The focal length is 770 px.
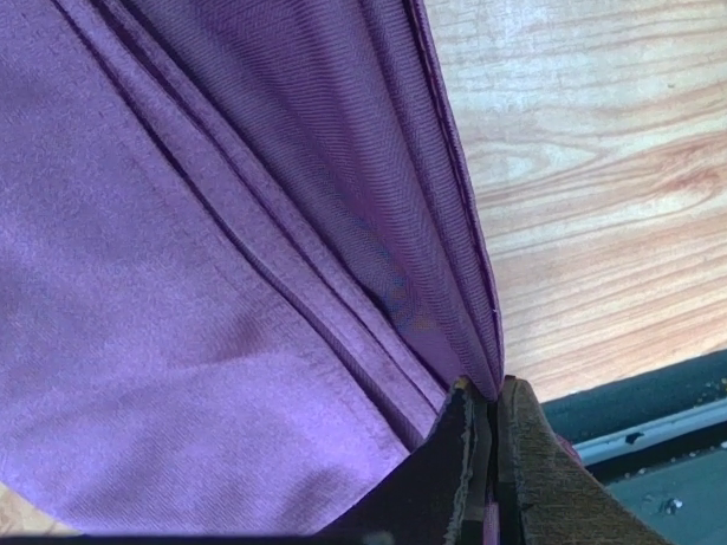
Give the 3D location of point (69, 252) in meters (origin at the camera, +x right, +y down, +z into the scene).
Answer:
(-0.061, -0.004, 0.175)

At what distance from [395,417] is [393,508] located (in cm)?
11.2

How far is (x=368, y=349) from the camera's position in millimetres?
187

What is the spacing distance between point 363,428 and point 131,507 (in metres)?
0.062

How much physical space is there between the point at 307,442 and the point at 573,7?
124mm

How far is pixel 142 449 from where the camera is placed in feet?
0.655

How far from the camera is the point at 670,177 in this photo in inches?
7.27

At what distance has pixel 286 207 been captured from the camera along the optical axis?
6.79 inches

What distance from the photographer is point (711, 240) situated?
19.6 cm

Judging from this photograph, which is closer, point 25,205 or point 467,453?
point 467,453

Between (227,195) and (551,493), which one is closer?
(551,493)

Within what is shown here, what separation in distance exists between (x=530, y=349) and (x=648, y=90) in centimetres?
7.5

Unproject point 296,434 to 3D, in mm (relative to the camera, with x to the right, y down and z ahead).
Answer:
(-16, 42, 201)

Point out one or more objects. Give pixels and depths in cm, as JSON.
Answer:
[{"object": "napkin", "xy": [88, 224], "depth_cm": 17.3}]

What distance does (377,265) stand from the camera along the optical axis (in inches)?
7.03

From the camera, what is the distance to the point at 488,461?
0.101 meters

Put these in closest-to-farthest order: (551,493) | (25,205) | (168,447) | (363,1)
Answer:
(551,493)
(363,1)
(25,205)
(168,447)

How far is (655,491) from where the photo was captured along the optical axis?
23.7cm
